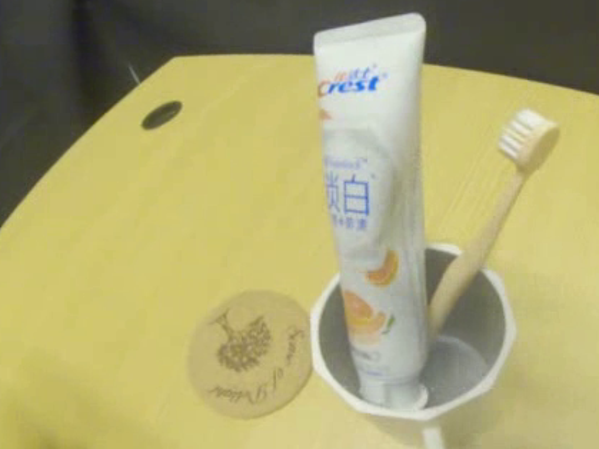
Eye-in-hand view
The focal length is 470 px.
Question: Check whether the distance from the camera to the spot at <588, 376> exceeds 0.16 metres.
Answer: Yes.

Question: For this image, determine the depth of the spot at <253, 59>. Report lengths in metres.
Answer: ~0.606 metres.

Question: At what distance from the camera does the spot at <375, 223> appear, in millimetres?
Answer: ~150 millimetres.

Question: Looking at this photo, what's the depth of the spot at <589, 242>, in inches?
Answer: ~10.5 inches.

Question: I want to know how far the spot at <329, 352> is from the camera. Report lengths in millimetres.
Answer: ~180 millimetres.

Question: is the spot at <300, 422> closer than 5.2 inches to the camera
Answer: No.

